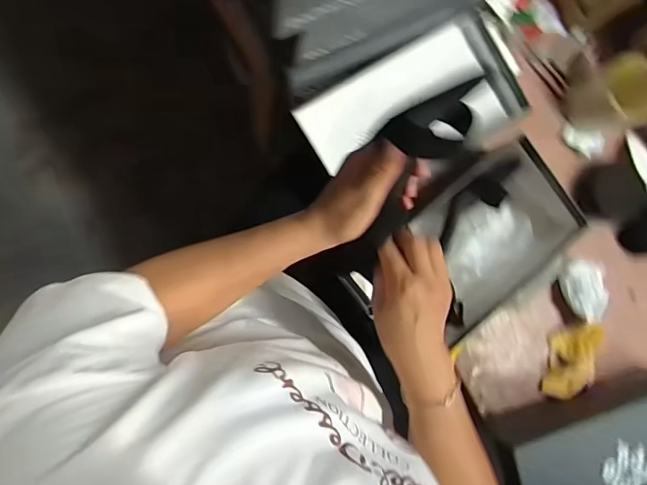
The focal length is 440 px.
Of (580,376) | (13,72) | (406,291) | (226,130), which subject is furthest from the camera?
(13,72)

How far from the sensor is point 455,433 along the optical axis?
0.415m

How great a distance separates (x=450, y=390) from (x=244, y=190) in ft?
2.041

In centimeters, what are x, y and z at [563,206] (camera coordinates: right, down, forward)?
(32.4, -4.8, 58.9)

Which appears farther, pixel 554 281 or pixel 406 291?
pixel 554 281

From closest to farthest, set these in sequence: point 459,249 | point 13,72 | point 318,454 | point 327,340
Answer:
point 318,454 < point 327,340 < point 459,249 < point 13,72

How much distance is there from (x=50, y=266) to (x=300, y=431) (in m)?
1.177

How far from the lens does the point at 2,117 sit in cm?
112.9

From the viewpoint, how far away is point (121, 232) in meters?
0.988

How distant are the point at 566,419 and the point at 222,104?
2.701 ft

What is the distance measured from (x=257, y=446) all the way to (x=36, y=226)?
120.1cm

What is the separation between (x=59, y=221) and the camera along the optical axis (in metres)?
1.209

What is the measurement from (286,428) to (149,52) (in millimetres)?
821

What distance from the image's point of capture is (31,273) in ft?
3.870

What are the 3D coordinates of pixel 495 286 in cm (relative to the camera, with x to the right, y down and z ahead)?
(23.3, 5.9, 59.1)

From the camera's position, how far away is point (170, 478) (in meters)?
0.202

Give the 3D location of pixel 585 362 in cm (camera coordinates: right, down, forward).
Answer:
(39.6, 18.1, 65.9)

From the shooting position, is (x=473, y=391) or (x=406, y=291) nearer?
(x=406, y=291)

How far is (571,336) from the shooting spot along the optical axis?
0.637 meters

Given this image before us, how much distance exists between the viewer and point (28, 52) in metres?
1.068

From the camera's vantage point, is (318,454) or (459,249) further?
(459,249)

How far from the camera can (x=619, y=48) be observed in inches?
25.27

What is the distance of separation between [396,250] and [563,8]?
0.516m
